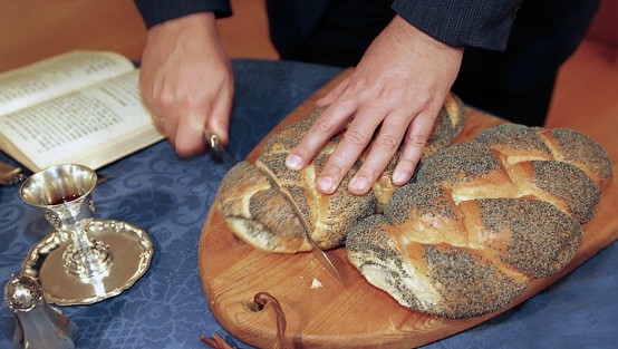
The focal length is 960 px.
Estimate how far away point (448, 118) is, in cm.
113.1
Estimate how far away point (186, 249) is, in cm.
105.4
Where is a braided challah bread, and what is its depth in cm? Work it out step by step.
Pixel: (482, 220)
Endpoints: (368, 280), (605, 155)
Size in pixels = √((605 - 368)² + (280 - 155)²) = 268 px
True size ≈ 26.2 cm
Distance = focal length × true size / size in pixels = 960 × 26.2 / 268 = 93.9 cm
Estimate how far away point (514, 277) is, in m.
0.922
